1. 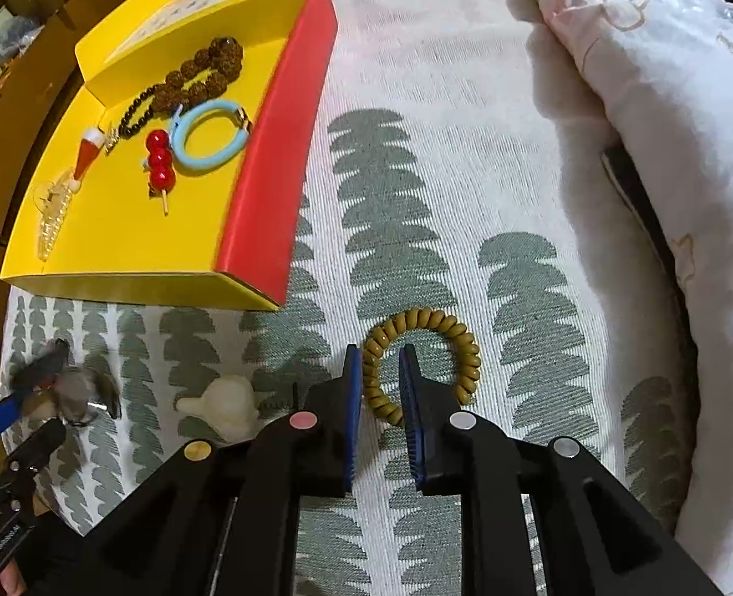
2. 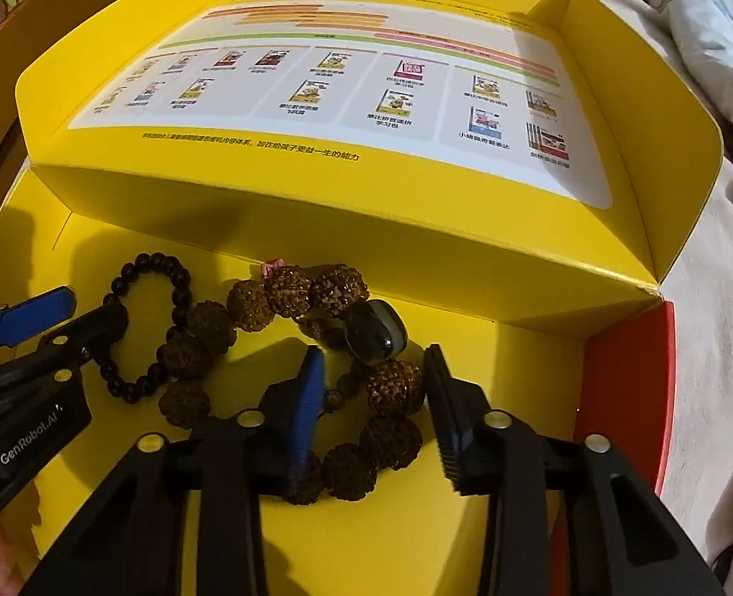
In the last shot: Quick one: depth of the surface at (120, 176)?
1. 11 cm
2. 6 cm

1.

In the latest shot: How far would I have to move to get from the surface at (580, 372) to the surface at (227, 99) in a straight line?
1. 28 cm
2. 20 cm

2.

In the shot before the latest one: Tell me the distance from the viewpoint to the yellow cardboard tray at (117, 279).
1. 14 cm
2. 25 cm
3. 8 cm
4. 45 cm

1.

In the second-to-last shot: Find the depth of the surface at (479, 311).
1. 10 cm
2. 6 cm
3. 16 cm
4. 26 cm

3.

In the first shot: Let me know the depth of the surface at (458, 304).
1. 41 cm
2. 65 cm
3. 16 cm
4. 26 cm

3.

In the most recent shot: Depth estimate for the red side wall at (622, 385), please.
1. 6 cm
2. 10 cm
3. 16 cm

2.

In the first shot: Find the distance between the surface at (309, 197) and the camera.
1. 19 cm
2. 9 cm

1.

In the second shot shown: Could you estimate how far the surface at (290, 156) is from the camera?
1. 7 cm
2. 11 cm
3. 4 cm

2.

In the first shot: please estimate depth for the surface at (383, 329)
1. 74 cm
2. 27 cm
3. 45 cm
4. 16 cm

4.

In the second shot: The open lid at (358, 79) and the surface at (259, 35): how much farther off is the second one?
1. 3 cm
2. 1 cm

1.

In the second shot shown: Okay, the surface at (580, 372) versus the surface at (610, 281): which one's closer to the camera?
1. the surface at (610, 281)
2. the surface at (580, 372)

1.

